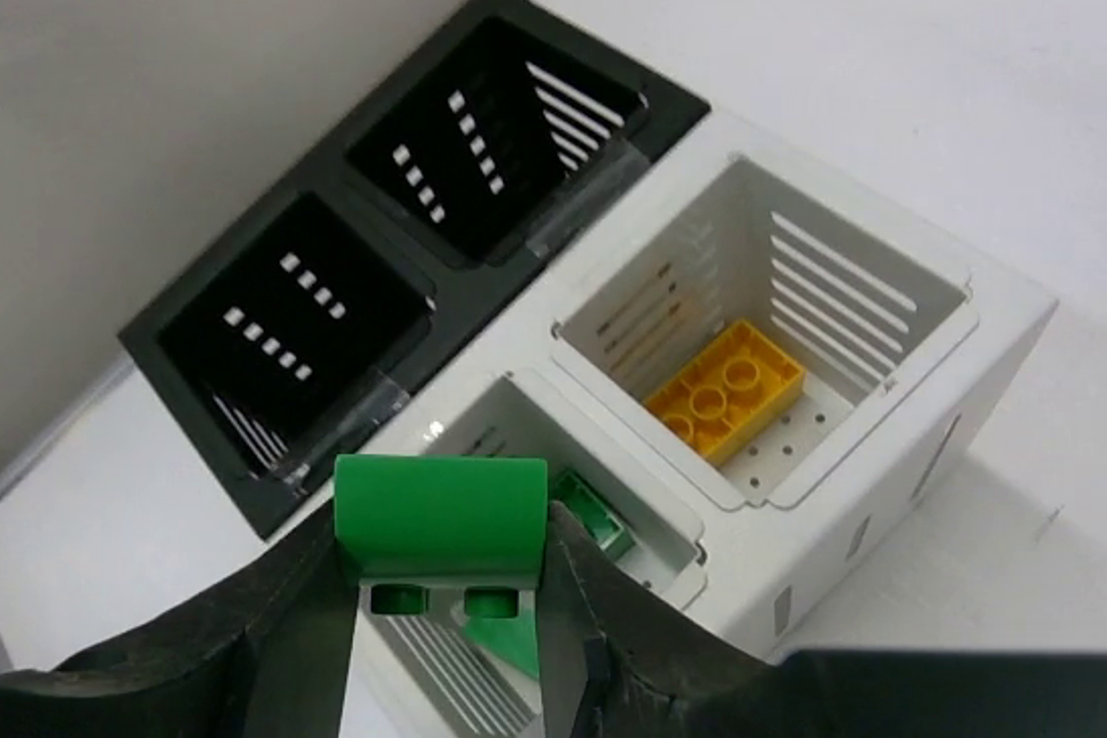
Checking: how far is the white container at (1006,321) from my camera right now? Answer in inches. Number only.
7.4

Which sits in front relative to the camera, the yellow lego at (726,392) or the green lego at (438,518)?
green lego

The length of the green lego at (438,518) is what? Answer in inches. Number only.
1.4

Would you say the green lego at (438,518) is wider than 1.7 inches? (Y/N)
N

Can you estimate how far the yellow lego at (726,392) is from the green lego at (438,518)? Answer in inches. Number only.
7.8

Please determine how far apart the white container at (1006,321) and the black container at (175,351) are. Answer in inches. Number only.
9.8

